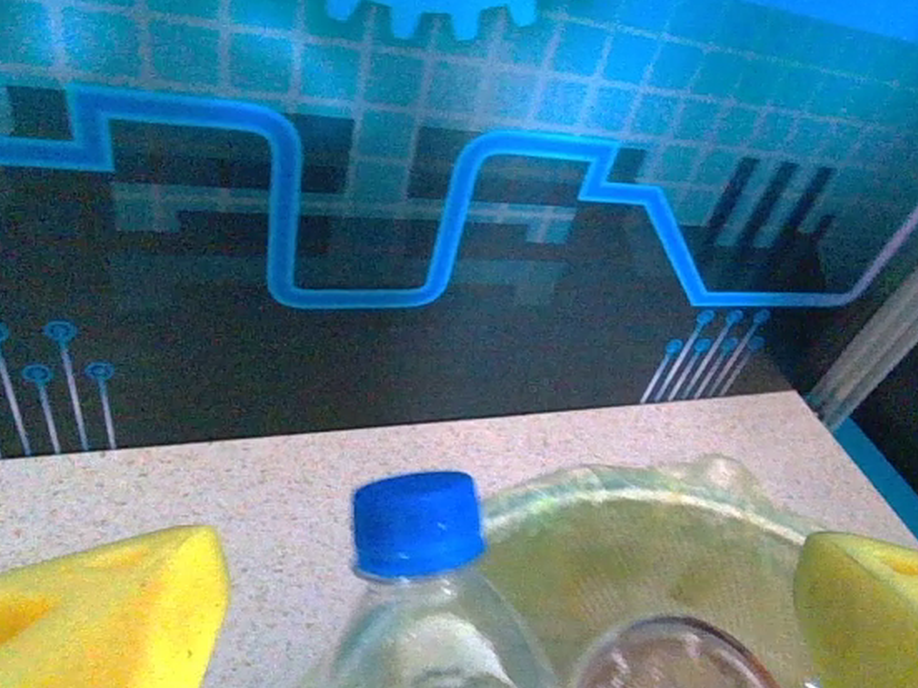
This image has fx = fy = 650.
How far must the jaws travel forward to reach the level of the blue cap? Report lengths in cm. 4.4 cm
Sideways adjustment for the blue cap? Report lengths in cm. 2.1 cm to the left
